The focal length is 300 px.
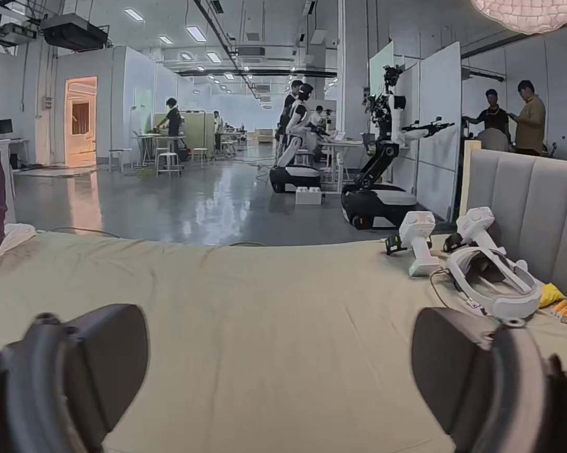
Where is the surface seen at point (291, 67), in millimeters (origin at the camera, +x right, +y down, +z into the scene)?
(208, -4025, 6745)

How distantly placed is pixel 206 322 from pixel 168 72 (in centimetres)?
754.6

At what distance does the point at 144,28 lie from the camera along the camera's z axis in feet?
19.176

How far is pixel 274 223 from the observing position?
2.930 metres

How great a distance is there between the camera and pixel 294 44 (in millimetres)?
6617

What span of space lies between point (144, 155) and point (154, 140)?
425 mm

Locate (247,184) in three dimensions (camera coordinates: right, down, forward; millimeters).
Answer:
(-584, -667, 4700)

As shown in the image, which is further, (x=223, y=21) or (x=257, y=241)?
(x=223, y=21)

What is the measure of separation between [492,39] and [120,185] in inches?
364.01

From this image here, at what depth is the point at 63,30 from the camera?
4.156m

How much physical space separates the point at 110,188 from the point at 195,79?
12.900 ft

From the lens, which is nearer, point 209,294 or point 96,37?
point 209,294

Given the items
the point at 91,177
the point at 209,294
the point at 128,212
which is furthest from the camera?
the point at 91,177

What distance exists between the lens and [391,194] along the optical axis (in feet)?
8.579

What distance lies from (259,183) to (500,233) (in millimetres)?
4191

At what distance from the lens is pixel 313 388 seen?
0.443m

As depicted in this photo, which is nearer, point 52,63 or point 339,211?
point 339,211

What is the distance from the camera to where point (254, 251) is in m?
0.994

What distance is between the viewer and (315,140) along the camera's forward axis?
162.16 inches

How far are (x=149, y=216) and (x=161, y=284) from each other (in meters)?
2.594

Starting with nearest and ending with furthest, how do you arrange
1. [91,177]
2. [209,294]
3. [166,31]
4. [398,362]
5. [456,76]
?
[398,362] → [209,294] → [456,76] → [91,177] → [166,31]

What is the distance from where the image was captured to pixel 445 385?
8.4 centimetres

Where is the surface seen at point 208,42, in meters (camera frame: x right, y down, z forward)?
(-1.988, -4.693, 6.438)
